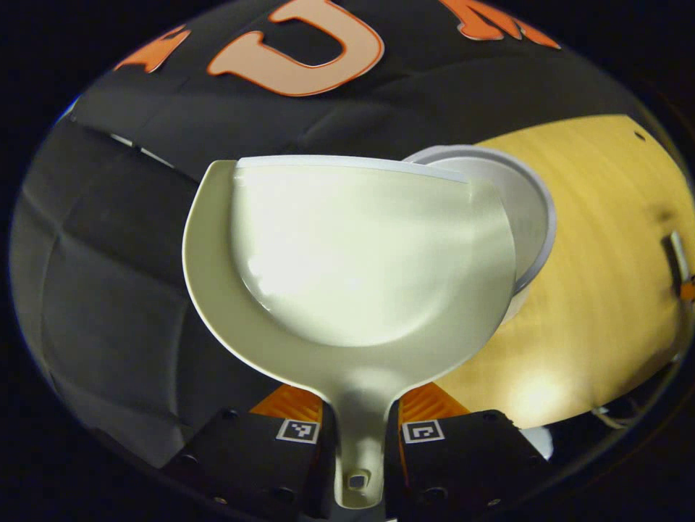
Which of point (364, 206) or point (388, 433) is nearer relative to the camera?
point (388, 433)

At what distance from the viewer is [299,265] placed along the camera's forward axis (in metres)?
0.136

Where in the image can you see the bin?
(515,210)

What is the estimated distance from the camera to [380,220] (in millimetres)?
138

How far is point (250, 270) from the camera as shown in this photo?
137 millimetres

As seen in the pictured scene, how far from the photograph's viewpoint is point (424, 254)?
0.137 m

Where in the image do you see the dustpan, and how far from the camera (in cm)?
(355, 267), 13.7 cm

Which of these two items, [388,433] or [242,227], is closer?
[388,433]

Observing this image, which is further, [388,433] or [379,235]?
[379,235]

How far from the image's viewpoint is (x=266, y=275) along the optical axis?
13.6cm

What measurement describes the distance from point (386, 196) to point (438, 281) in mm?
69

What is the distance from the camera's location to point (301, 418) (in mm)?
74

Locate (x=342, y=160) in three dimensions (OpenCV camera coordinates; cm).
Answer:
(-0.4, -7.3, 13.7)

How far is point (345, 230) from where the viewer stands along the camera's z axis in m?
0.138

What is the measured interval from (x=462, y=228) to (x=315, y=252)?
3.82 inches

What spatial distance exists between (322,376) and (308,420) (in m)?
0.031

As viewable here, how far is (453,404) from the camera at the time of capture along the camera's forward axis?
78 mm

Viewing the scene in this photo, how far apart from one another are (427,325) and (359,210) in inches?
3.55

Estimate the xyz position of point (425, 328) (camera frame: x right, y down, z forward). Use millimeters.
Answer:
(47, 47, 130)
